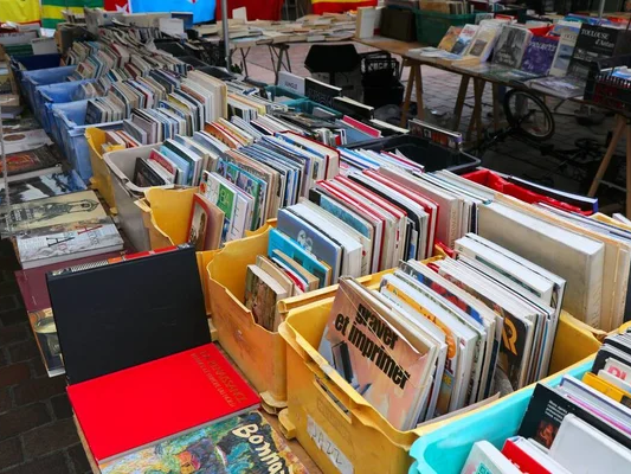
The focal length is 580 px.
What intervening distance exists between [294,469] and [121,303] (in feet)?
2.00

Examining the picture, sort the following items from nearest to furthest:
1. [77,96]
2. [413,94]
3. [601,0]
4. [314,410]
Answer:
[314,410], [77,96], [601,0], [413,94]

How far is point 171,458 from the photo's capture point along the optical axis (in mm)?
1235

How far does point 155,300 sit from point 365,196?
613 millimetres

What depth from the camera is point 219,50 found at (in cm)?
419

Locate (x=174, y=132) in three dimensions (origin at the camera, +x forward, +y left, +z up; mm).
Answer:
(2422, 589, 438)

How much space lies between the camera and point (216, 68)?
3.32 m

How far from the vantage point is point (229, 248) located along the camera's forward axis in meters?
1.56

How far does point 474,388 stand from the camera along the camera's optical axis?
111 centimetres

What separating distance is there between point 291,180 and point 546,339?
888mm

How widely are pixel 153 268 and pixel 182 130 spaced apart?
3.56ft

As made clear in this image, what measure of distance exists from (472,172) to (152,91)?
64.1 inches

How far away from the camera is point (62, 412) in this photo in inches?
99.6

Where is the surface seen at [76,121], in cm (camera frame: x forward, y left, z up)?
(290, 120, 58)

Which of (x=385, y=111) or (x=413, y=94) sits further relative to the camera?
(x=413, y=94)

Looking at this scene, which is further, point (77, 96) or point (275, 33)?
point (275, 33)

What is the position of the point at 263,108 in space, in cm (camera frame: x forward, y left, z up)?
(251, 22, 55)

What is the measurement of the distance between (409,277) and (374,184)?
0.41 m

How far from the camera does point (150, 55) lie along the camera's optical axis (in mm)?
3428

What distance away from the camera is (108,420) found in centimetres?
132

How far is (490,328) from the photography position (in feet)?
3.59

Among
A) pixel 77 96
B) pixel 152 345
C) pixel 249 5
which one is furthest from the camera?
pixel 249 5

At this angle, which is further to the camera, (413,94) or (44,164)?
(413,94)
